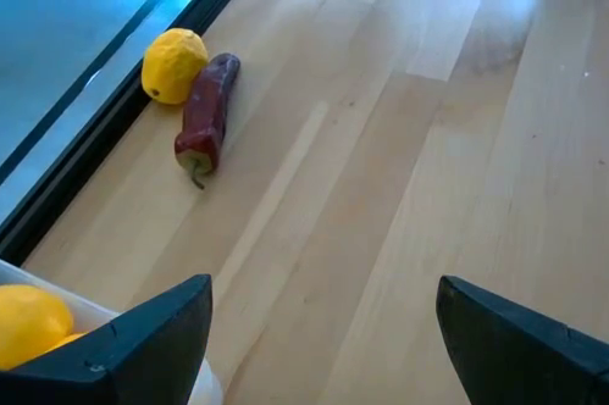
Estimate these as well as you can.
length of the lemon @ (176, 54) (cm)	6
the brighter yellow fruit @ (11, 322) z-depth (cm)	22
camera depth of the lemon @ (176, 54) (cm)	32
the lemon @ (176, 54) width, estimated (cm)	4
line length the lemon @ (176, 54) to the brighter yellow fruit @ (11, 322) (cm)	23
